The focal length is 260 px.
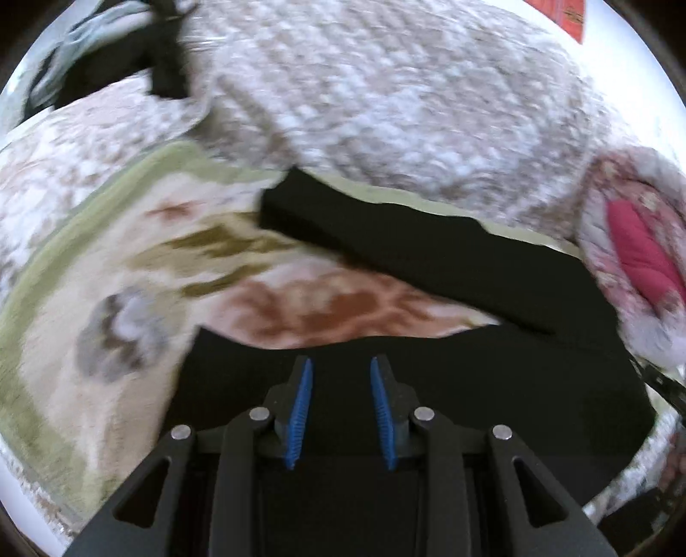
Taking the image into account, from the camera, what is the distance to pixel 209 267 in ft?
0.685

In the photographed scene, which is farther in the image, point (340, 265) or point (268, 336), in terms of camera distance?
point (340, 265)

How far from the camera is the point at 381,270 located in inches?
10.25

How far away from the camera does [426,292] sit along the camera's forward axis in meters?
0.259

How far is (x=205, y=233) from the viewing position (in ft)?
0.734

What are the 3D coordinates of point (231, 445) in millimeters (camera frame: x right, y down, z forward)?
(-30, 43, 61)

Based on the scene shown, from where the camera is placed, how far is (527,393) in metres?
0.178

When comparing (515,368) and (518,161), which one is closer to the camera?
(515,368)

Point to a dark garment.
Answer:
(128, 56)

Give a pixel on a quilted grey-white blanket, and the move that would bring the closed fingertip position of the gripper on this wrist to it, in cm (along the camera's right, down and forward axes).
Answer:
[386,94], offset (7.9, -36.9, 21.0)

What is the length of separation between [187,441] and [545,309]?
0.355 meters

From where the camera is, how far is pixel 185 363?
149 mm

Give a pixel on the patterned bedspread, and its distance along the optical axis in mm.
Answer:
(128, 266), 183 mm

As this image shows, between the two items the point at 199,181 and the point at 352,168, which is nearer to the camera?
the point at 199,181

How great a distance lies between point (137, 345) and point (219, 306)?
2.81 inches

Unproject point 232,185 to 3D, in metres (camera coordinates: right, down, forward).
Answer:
(-0.149, -0.152, 0.323)

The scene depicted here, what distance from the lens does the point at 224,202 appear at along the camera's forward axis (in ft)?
0.847

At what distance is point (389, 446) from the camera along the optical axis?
0.070 meters

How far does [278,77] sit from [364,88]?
143 millimetres

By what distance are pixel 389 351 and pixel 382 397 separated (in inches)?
4.20
